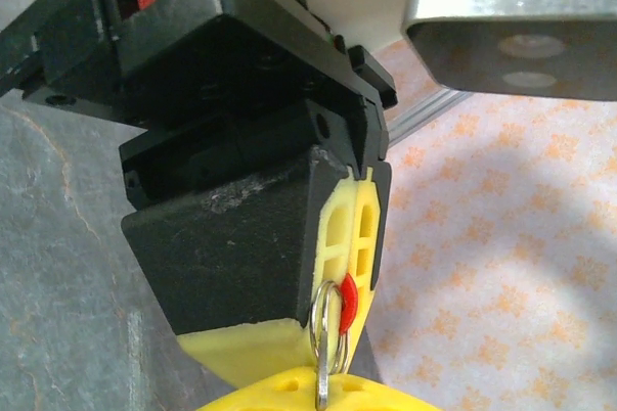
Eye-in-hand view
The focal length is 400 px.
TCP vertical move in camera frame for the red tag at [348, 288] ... Up
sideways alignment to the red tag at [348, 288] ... Right 0.7 cm
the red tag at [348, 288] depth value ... 10.3 cm
